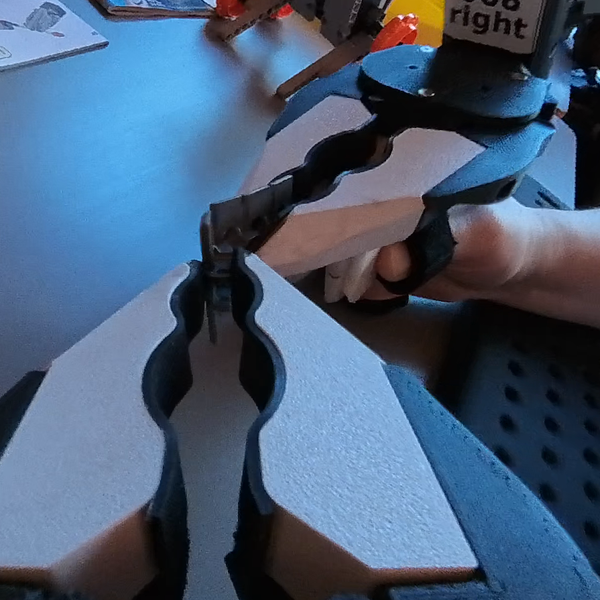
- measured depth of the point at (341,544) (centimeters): 6.7
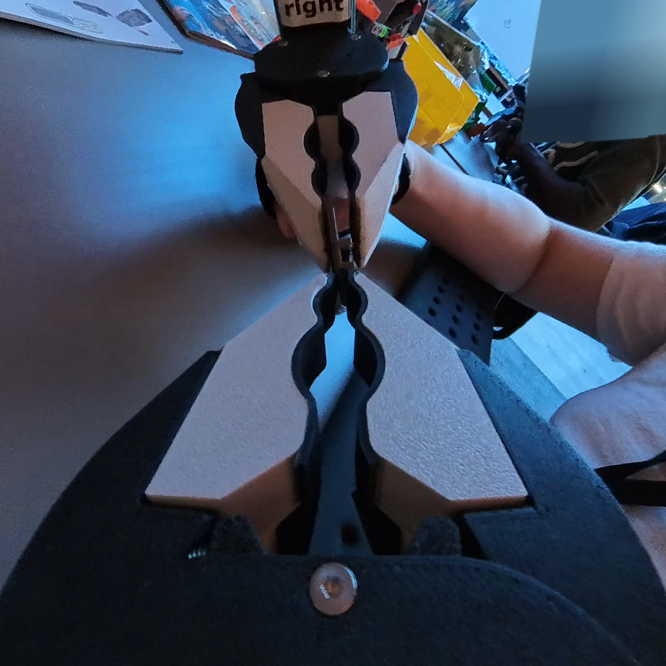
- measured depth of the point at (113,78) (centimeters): 24.5
